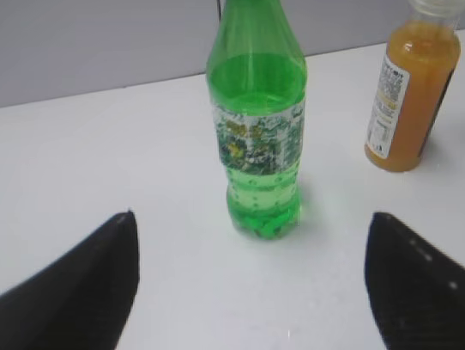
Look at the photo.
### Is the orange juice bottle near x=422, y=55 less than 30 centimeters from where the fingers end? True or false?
true

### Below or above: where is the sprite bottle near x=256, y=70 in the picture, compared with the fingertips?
The sprite bottle near x=256, y=70 appears above the fingertips in the picture.

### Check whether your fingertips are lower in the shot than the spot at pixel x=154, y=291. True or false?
False.

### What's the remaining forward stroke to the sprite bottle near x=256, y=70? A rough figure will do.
The sprite bottle near x=256, y=70 lies ahead of the gripper tips, along the gripper axis, by 13 centimeters.

